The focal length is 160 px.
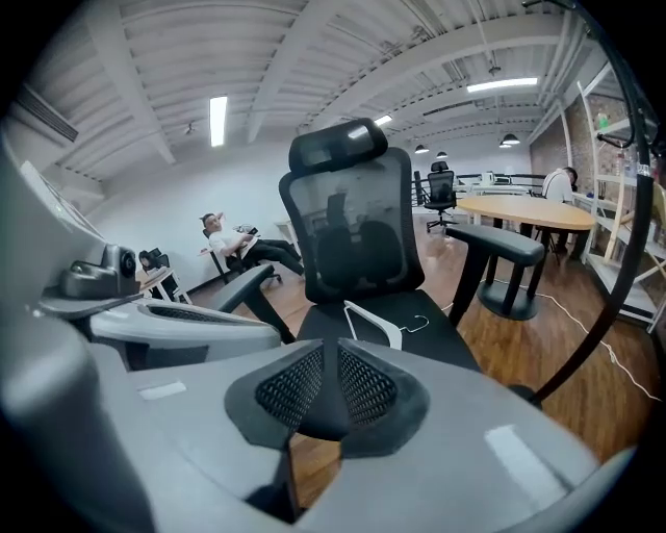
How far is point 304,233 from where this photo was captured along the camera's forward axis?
582mm

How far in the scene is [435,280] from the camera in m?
1.347

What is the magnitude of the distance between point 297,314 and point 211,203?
2756 mm

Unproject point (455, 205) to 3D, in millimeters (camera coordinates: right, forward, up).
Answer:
(2167, 2258, 1027)

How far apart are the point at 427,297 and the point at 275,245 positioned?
189.8 centimetres

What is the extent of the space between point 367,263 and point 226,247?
1.668 metres

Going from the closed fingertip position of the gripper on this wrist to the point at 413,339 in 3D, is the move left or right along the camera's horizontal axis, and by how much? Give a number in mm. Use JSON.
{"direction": "right", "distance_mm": 224}

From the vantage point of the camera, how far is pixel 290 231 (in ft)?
9.537

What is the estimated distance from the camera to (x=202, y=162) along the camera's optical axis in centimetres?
215.4

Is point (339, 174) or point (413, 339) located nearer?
point (413, 339)

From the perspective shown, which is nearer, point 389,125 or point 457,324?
point 457,324

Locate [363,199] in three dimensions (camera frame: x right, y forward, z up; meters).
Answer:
(0.111, 0.524, 0.227)

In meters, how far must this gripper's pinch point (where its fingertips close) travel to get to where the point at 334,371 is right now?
0.326

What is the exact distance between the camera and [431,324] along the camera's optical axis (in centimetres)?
38.9

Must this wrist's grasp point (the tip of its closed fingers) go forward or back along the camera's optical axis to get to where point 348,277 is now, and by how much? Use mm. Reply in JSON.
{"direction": "forward", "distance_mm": 483}

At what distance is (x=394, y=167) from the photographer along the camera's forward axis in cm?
48.1

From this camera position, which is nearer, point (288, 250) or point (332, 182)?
point (332, 182)

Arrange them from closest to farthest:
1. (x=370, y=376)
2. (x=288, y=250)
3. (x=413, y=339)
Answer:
(x=370, y=376)
(x=413, y=339)
(x=288, y=250)

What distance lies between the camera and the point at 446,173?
2.211m

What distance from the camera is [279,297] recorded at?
5.800 ft

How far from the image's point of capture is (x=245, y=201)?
9.256ft

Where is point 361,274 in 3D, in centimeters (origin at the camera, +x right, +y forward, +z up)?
(11.0, 57.9, -3.9)

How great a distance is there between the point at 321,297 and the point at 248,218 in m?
3.037

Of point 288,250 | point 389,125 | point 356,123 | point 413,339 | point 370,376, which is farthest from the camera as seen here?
point 389,125

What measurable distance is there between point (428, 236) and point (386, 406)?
286.1 centimetres

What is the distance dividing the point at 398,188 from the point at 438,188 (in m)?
2.794

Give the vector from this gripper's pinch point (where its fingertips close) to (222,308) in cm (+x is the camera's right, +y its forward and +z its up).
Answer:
(-18.8, 13.4, -2.7)
